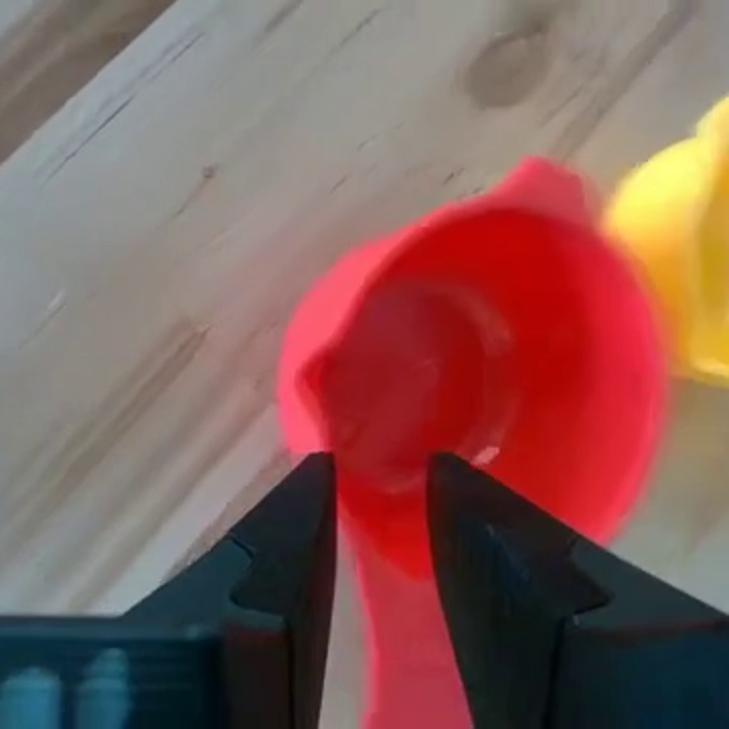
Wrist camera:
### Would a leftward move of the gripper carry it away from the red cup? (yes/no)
Yes

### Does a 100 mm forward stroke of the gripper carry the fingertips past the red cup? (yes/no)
Yes

